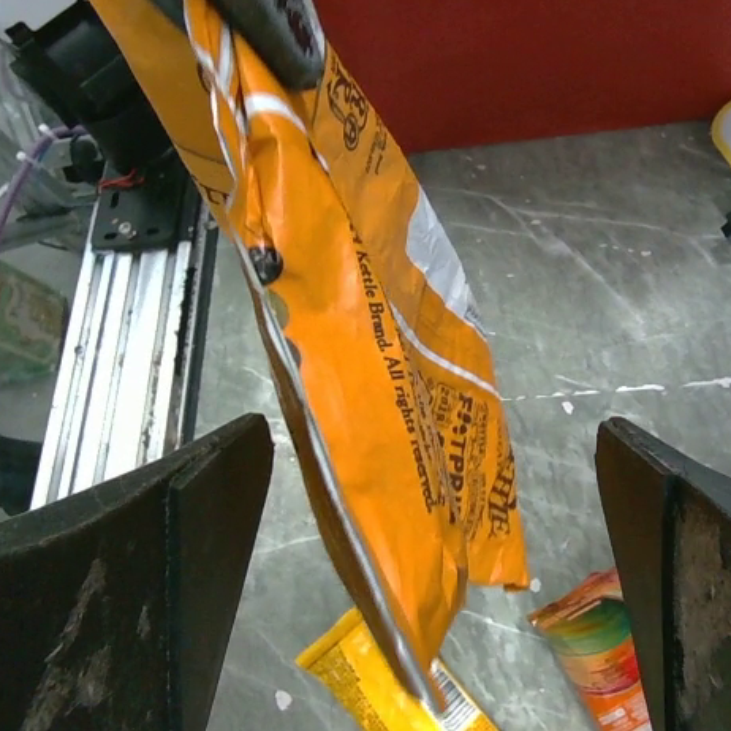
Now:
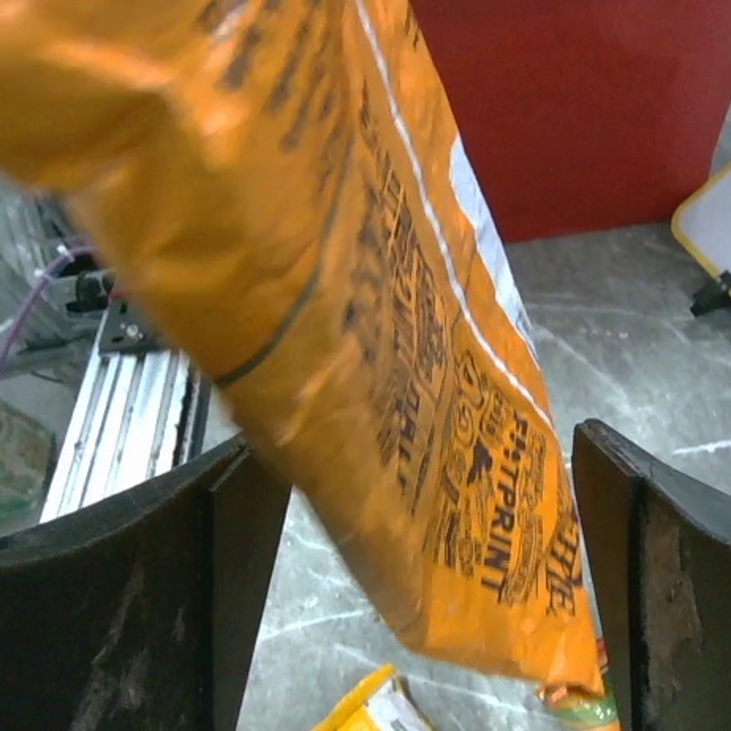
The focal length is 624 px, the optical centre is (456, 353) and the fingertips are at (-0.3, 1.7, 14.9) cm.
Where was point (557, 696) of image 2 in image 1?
[548, 623]
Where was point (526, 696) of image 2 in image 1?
[518, 619]
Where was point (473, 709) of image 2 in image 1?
[468, 627]
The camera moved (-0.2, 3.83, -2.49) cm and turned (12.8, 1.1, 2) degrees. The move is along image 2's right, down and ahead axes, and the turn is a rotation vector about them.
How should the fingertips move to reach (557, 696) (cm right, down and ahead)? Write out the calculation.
Same point in image 1: (548, 623)
Lens distortion: small
Corrected for the turn = (548, 623) rotated by (-12.8, -1.1, -2) degrees = (561, 805)
Parallax in y = 805 - 696 = 109 px
Pixels from centre = 805 - 353 = 452 px
Depth = (focal length × move down - pixels from centre × move ahead) / parallax = (624 × 3.83 - 452 × (-2.49)) / 109 = (2389.92 - (-1125.48)) / 109 = 3515.4 / 109 = 32.3 cm
Right of the camera ≈ 5.3 cm
Down from the camera ≈ 18.0 cm
Offset = (right, down, depth) - fingertips = (5.3, 18.0, 32.3) - (-0.3, 1.7, 14.9) = (5.6, 16.3, 17.4) cm
Would closing now pinch that exact spot? no
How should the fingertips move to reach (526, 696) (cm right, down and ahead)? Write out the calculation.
Same point in image 1: (518, 619)
Lens distortion: small
Corrected for the turn = (518, 619) rotated by (-12.8, -1.1, -2) degrees = (527, 801)
Parallax in y = 801 - 696 = 105 px
Pixels from centre = 801 - 353 = 448 px
Depth = (focal length × move down - pixels from centre × move ahead) / parallax = (624 × 3.83 - 448 × (-2.49)) / 105 = (2389.92 - (-1115.52)) / 105 = 3505.44 / 105 = 33.4 cm
Right of the camera ≈ 3.8 cm
Down from the camera ≈ 18.6 cm
Offset = (right, down, depth) - fingertips = (3.8, 18.6, 33.4) - (-0.3, 1.7, 14.9) = (4.1, 16.9, 18.5) cm
Would closing now pinch that exact spot? no
